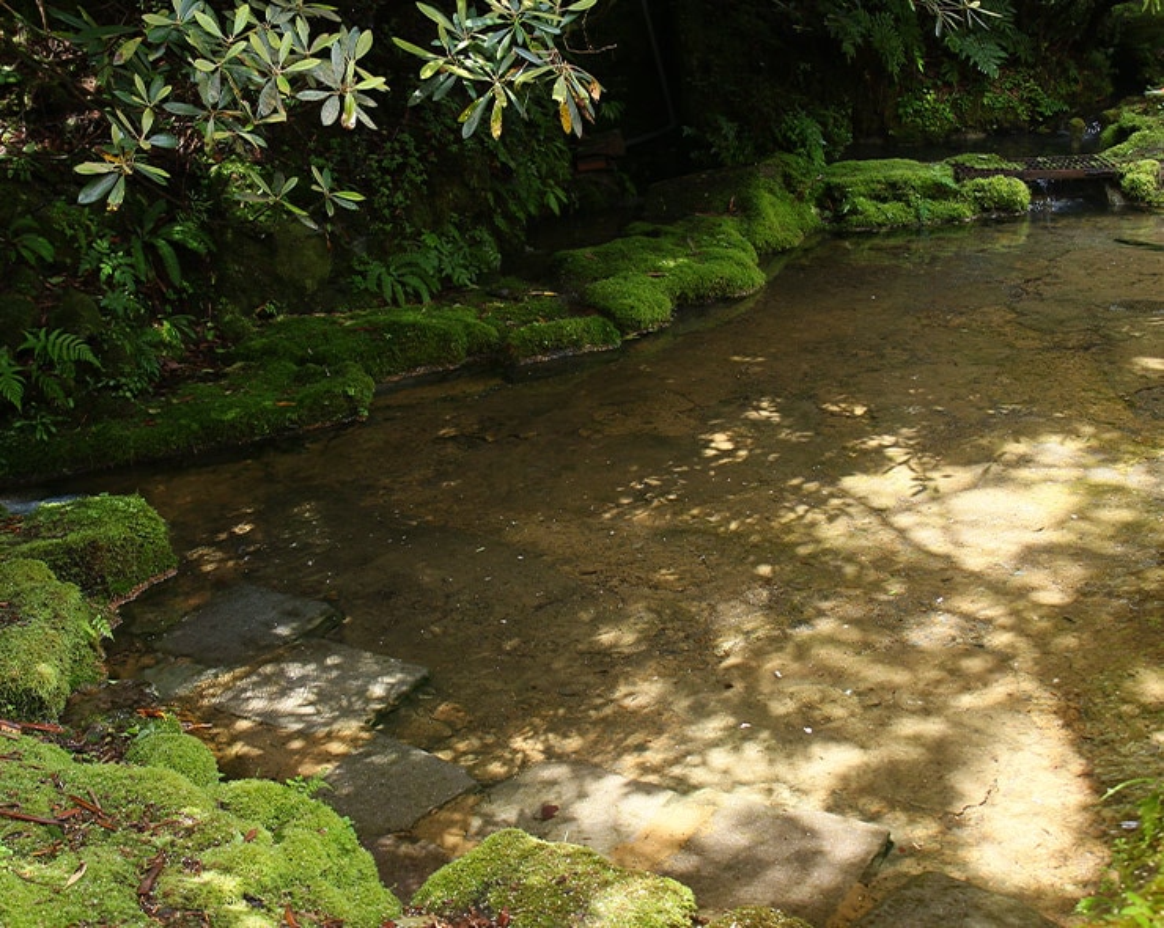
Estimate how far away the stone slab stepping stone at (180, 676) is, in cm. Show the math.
Endpoints: (154, 694), (218, 668)
Actual size ~ 31.1 cm
Size in the image = sqrt((218 - 154)**2 + (694 - 668)**2) = 69 px
Focal length ~ 1060 px
Distance = focal length * actual size / size in the image = 1060 * 31.1 / 69 = 477.8 cm
